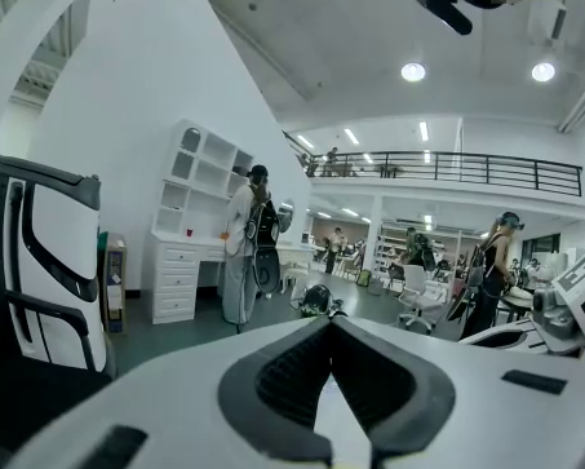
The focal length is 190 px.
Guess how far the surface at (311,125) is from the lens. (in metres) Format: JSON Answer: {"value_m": 6.15}
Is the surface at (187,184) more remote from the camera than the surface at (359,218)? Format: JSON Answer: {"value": false}
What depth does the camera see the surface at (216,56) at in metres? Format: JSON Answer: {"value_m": 1.82}
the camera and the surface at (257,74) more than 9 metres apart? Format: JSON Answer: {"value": false}
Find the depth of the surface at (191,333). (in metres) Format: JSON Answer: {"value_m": 1.54}
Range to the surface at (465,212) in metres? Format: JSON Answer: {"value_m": 3.77}
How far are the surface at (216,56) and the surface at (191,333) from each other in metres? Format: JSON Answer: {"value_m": 3.01}
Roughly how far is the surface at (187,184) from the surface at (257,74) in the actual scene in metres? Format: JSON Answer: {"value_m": 5.72}
